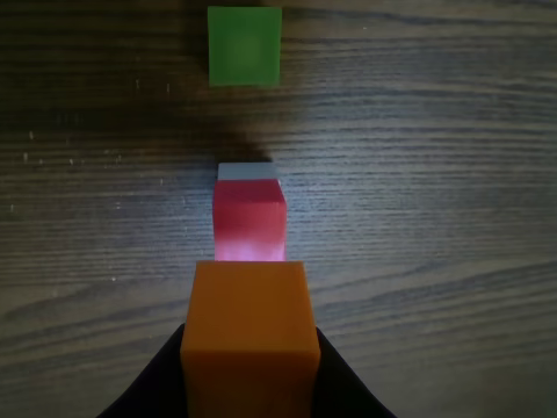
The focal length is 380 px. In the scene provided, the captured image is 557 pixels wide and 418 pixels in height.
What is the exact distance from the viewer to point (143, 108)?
0.159 metres

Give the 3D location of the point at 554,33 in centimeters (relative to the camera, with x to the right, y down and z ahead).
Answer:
(11.7, -7.5, 17.2)

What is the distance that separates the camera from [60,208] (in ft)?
0.560

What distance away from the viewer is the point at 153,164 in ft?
0.555

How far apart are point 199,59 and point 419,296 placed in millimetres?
169

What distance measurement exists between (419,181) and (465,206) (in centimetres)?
3.0

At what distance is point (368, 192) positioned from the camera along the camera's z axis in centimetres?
18.9

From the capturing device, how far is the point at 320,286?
0.676 ft

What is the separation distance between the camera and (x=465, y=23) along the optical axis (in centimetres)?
16.5

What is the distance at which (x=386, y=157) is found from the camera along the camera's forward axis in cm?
18.3

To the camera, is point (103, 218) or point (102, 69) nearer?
point (102, 69)

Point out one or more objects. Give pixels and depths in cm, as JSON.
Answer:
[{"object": "green cube", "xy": [243, 43], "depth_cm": 13.0}, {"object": "red cube", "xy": [251, 218], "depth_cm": 12.9}, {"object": "pale grey cube", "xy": [246, 172], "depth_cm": 16.4}, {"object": "orange cube", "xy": [251, 337], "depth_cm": 7.4}]

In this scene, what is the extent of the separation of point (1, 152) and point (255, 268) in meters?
0.142

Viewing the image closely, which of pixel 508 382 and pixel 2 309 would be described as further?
pixel 508 382

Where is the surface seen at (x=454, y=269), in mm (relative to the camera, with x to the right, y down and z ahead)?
(95, 33, 213)

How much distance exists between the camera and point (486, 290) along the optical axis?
0.221 m

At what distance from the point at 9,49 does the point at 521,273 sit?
0.899 feet

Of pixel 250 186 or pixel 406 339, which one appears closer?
pixel 250 186
